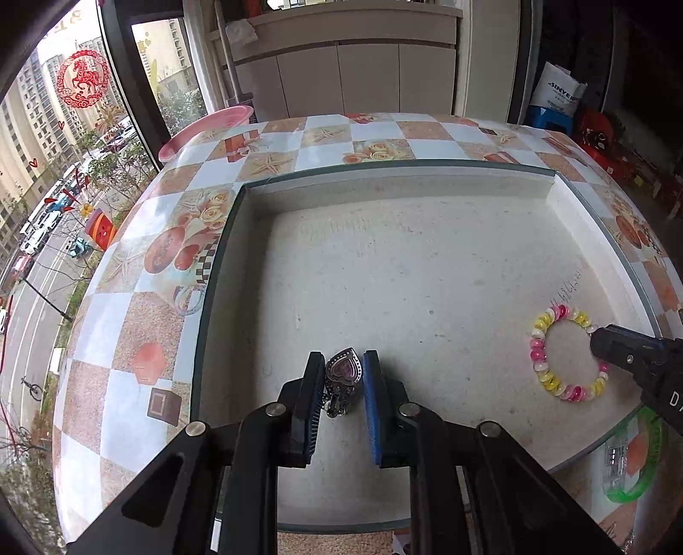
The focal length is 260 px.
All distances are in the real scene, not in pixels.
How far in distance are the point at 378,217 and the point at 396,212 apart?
0.015 meters

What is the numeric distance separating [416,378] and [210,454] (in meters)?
0.099

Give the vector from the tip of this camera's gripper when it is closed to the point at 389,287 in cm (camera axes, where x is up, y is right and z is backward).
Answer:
(3.8, 2.7, -2.6)

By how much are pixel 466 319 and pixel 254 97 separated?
4.687ft

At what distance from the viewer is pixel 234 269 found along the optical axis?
0.153 metres

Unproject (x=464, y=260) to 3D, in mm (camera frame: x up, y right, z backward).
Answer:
(21, 80, -162)

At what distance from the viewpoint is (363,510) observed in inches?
3.62

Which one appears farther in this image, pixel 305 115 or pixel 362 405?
pixel 305 115

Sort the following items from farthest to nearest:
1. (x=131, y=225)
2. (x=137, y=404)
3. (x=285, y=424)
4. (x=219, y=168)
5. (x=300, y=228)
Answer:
(x=219, y=168)
(x=131, y=225)
(x=300, y=228)
(x=137, y=404)
(x=285, y=424)

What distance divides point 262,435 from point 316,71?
140.6 centimetres

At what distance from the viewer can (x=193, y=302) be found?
0.527ft

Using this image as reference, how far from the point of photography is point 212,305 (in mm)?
125

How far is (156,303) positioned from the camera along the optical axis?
0.159 m

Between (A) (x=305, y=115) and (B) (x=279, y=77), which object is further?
(A) (x=305, y=115)

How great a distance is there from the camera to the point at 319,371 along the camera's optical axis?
104 millimetres

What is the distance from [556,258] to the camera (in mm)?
157

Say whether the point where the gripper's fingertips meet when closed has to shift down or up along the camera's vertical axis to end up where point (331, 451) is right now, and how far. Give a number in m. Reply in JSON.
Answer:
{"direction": "down", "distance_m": 0.041}

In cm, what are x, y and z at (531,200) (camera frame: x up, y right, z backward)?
(8.8, 18.0, -19.6)

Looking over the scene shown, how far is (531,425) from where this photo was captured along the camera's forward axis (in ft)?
0.329

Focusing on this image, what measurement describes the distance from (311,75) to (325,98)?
15.2cm

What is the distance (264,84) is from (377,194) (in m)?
1.286

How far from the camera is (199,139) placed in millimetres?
324

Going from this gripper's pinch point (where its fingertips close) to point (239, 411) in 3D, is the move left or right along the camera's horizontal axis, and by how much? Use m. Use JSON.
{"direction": "left", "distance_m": 0.055}

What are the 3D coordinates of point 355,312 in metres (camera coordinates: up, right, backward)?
(-0.012, 0.006, -0.149)

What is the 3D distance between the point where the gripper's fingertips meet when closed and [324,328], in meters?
0.024

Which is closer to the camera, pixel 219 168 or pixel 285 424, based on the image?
pixel 285 424

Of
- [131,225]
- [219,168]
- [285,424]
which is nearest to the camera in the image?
[285,424]
